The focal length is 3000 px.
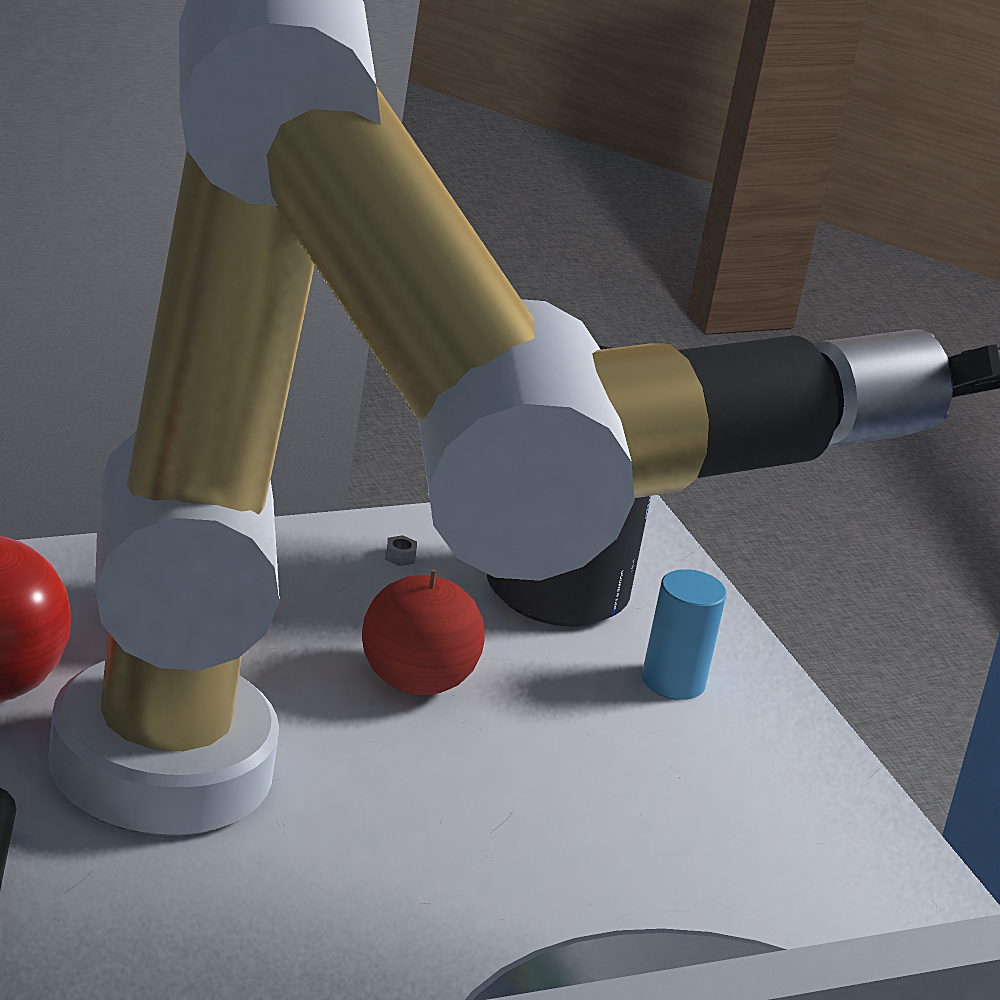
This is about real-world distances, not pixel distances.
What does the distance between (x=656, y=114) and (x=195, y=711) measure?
283.2 centimetres

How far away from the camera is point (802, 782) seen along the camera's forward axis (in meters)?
1.50

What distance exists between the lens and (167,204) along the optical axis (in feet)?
9.16

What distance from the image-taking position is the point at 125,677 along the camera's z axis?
1.37 m

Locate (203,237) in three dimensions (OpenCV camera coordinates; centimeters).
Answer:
(-12.4, -11.0, 125.3)

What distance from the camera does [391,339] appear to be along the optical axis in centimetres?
119.4

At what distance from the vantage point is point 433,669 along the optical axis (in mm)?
1482

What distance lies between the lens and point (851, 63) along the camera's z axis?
3585 millimetres

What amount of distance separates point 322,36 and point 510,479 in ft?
0.63

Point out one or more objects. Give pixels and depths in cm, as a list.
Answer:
- cylinder (683, 634): 152.3 cm

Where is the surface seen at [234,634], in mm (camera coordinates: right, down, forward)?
(-118, 60, 1335)

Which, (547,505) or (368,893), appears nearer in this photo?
(547,505)

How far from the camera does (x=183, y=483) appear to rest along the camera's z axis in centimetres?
130.8

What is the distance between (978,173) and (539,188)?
0.58 m

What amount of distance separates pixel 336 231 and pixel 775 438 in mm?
200

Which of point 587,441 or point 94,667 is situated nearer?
point 587,441

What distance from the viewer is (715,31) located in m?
4.02

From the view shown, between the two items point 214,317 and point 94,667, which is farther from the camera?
point 94,667
